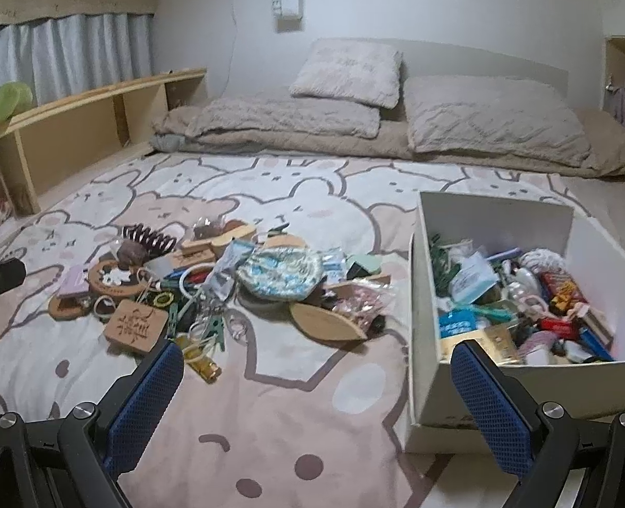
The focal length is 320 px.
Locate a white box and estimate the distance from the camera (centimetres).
(573, 375), 14.6 cm
